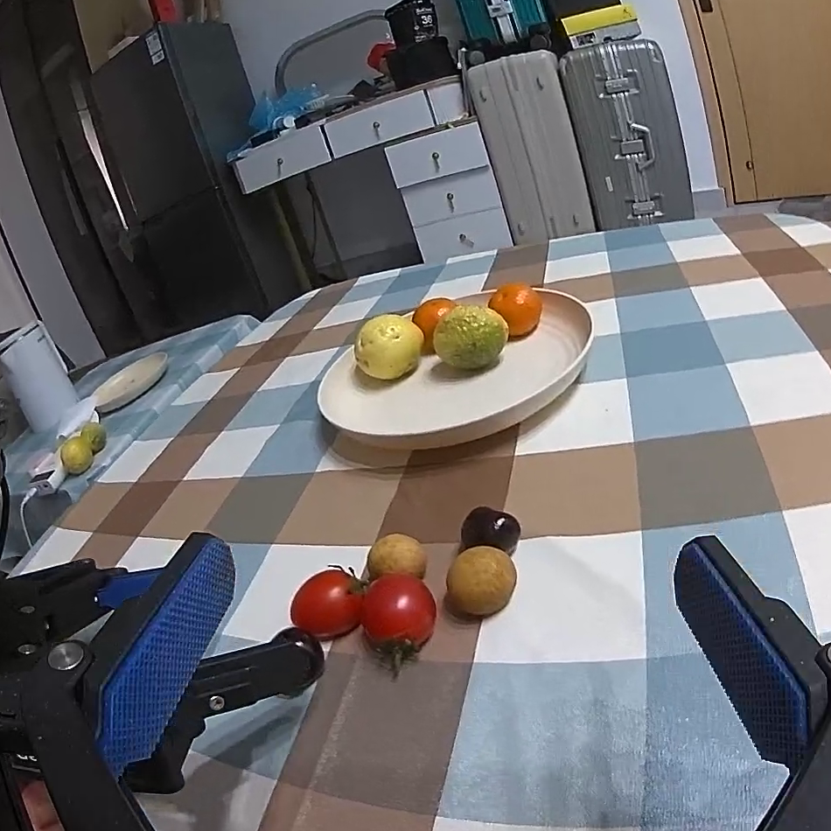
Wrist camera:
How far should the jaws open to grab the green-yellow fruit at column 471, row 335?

~0.046 m

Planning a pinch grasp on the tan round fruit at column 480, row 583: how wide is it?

~0.027 m

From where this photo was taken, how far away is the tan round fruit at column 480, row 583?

~0.198 m

